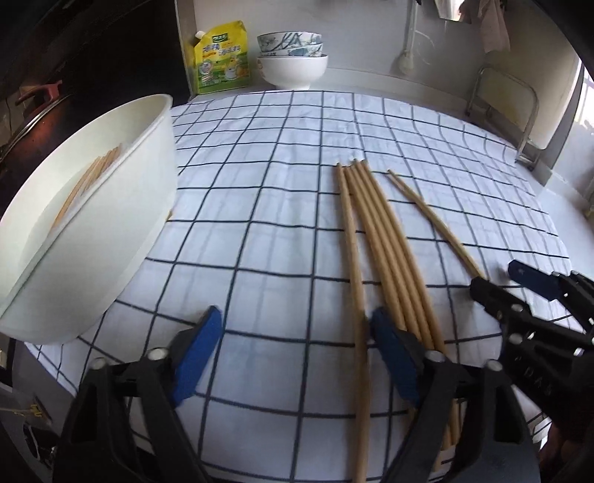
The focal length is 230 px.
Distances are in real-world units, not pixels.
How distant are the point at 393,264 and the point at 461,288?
0.06 metres

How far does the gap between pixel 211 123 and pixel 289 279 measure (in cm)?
27.6

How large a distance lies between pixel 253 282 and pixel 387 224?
0.10 meters

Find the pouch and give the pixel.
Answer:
[221, 58]

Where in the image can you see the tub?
(92, 238)

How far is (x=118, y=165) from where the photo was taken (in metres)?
0.09

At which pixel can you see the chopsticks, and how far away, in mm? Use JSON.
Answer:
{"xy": [386, 246], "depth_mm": 146}

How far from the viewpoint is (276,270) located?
0.14m

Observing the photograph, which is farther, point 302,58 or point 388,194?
point 302,58

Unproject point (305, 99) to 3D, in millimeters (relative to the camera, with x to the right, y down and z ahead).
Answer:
(14, -232, 300)

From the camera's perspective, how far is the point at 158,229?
0.486 ft

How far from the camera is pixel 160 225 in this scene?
0.493ft

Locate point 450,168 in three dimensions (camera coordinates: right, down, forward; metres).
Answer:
(0.188, -0.098, 0.218)

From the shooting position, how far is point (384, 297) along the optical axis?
130 millimetres

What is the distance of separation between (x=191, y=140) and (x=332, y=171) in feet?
0.63

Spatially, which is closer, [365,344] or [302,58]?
[365,344]

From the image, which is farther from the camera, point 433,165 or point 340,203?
point 433,165

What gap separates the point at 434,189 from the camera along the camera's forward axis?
19.2cm

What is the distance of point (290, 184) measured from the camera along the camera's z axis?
0.19 metres

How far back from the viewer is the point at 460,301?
0.410 ft
